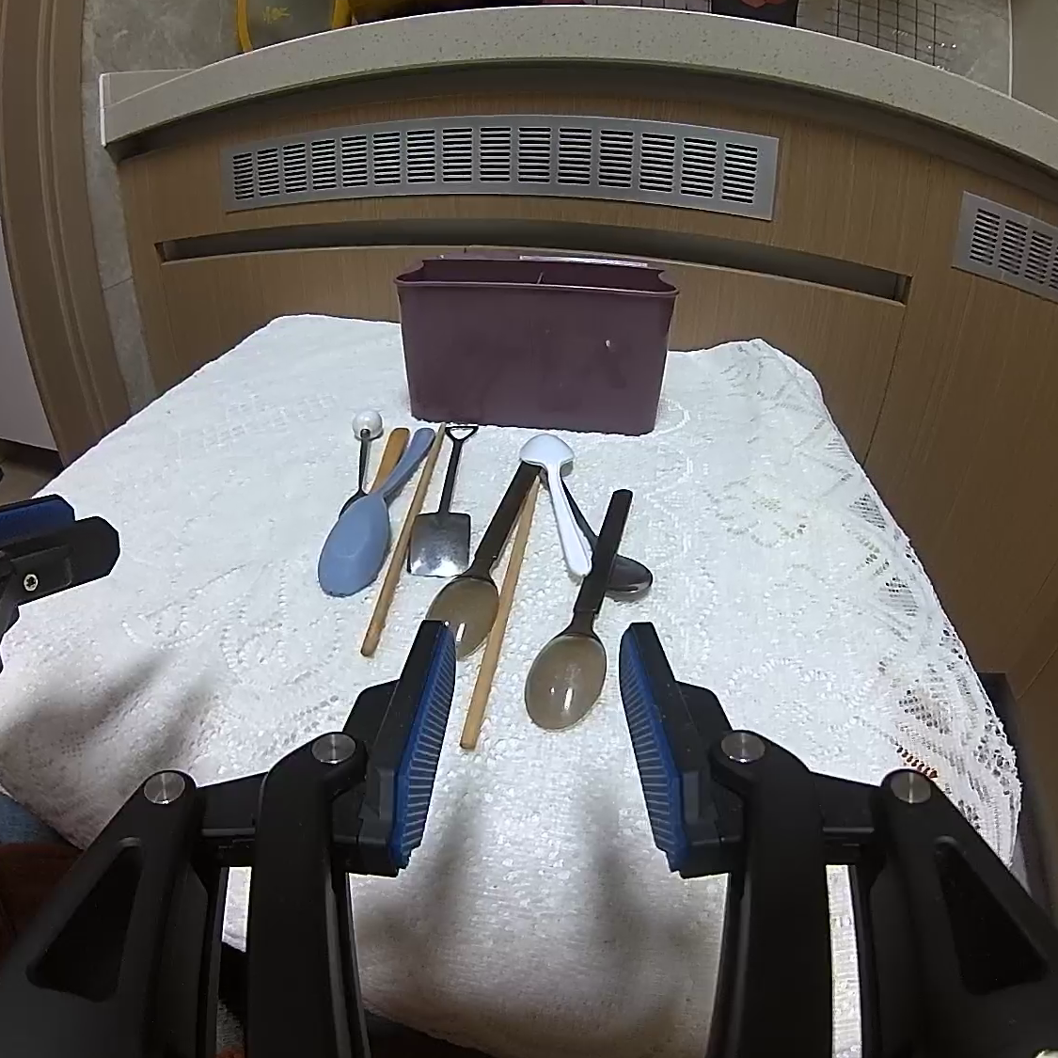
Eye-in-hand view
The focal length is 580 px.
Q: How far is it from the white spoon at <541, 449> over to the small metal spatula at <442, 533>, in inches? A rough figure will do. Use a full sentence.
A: Between the white spoon at <541, 449> and the small metal spatula at <442, 533>, the distance is 4 in.
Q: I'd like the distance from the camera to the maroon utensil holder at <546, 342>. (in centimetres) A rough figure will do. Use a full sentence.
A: The camera sees the maroon utensil holder at <546, 342> at a depth of 37 cm.
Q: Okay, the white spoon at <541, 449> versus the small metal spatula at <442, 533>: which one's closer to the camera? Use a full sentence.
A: Of the small metal spatula at <442, 533> and the white spoon at <541, 449>, the one nearer the lens is the small metal spatula.
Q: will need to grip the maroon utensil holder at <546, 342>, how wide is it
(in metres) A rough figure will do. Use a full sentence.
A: The real width of the maroon utensil holder at <546, 342> is roughly 0.18 m.
